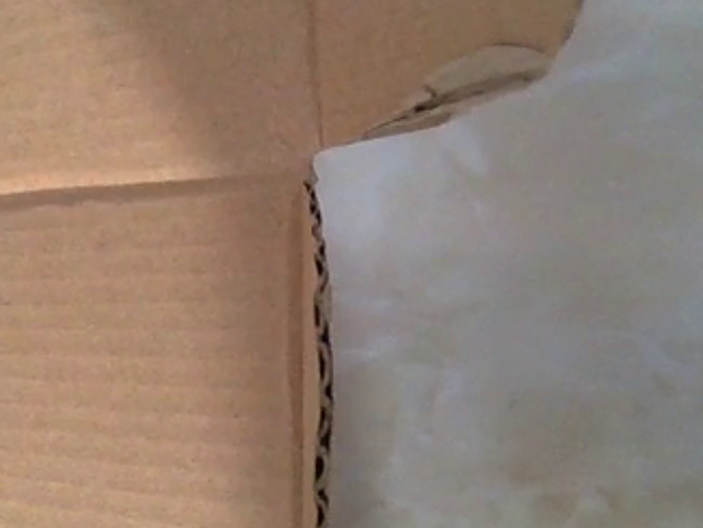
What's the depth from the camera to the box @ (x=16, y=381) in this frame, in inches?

5.5in from the camera.

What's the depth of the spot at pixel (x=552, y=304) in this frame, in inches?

7.5in from the camera.

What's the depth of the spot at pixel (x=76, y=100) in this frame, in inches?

5.3in from the camera.

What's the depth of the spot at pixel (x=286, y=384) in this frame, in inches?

4.7in from the camera.

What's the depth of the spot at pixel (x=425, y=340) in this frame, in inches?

7.9in from the camera.

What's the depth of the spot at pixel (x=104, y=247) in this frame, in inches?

5.3in from the camera.

